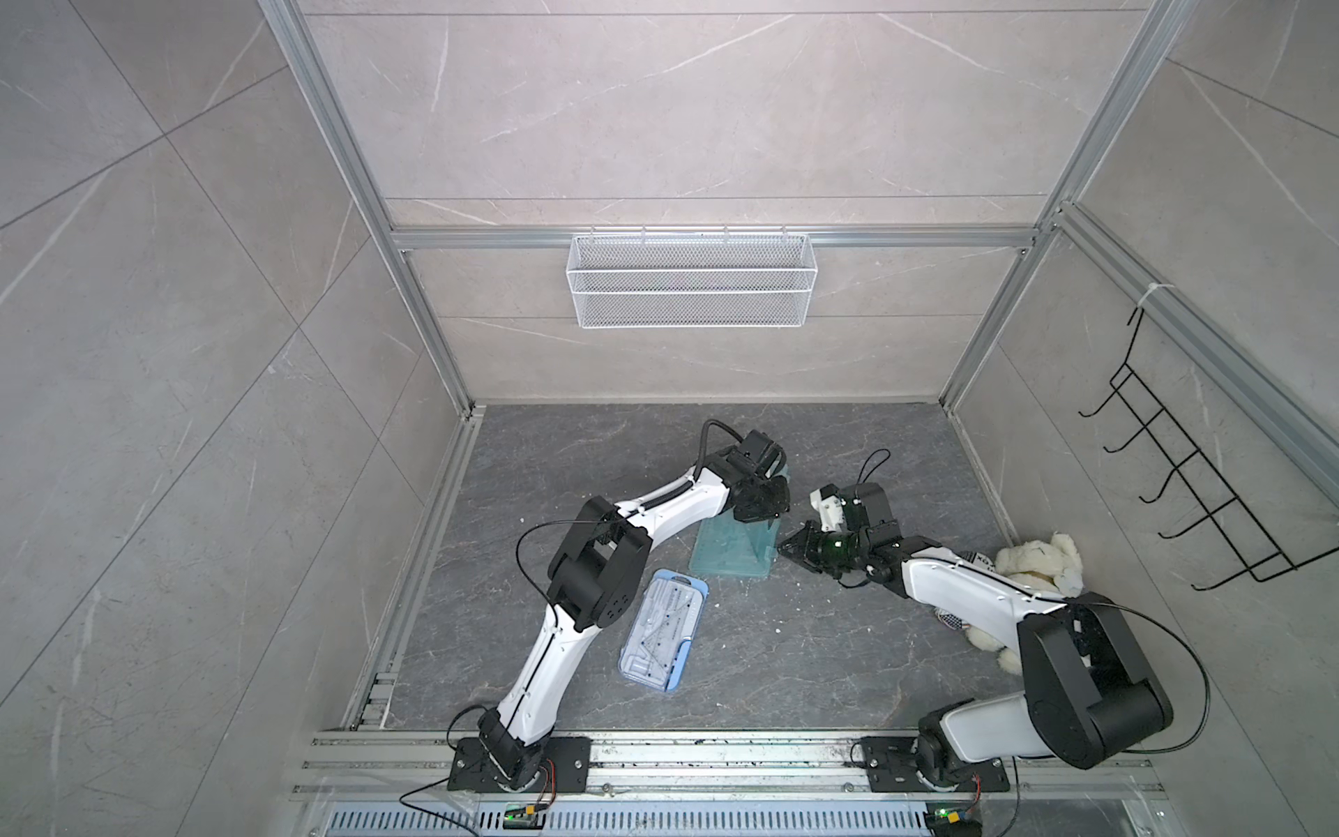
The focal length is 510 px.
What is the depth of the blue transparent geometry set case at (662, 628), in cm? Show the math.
Actual span ~ 20.2 cm
Edge pixels: (641, 684), (684, 572)
Apparent span = sqrt((684 - 641)**2 + (684 - 572)**2) = 120 px
Distance from the camera = focal length * actual span / apparent span = 510 * 20.2 / 120 = 85.8 cm
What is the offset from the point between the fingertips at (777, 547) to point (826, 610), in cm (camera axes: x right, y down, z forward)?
8.8, 11.4, 1.0
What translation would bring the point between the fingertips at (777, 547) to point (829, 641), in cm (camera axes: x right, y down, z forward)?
8.4, 15.5, -2.4
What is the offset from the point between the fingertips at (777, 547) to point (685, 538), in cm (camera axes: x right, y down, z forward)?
-16.1, 0.1, 10.1
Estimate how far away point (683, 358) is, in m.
1.179
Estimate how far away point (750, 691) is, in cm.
82.2
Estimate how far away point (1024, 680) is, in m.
0.470
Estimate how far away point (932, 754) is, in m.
0.655
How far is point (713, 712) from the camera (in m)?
0.800
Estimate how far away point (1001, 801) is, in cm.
71.8
